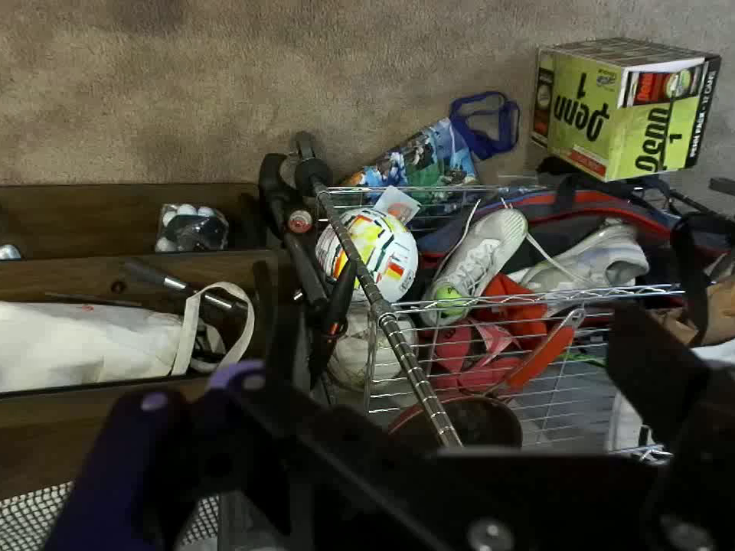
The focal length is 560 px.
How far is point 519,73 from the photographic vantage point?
1.451 meters

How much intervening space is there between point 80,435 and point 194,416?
0.701 meters

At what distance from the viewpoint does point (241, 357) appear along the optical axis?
1093 millimetres

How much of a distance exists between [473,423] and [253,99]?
885mm

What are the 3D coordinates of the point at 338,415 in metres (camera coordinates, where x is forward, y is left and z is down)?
(0.096, 0.005, 0.024)

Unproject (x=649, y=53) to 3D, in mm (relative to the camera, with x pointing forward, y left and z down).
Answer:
(1295, -640, -504)

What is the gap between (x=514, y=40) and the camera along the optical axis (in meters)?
1.404

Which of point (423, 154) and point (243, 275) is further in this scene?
point (423, 154)

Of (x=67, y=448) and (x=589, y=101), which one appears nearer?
(x=67, y=448)

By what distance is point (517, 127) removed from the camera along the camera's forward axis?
1531mm

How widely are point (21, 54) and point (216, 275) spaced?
63.6 cm

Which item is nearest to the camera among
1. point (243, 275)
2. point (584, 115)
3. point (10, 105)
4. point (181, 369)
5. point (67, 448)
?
point (67, 448)

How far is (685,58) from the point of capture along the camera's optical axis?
124.0 centimetres

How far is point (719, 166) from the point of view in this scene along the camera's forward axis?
166.0cm

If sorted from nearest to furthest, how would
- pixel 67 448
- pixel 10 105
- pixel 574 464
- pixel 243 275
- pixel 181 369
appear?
pixel 574 464, pixel 67 448, pixel 181 369, pixel 243 275, pixel 10 105

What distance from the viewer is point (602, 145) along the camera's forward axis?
1.302 m

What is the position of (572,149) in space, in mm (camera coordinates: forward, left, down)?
(1401, -505, -311)

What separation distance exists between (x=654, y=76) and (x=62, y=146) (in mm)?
1308

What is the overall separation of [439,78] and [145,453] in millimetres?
1430

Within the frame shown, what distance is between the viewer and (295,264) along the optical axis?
1.162m

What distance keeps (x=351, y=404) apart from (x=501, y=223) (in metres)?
0.547

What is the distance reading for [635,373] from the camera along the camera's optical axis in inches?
5.76

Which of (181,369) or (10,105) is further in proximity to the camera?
(10,105)
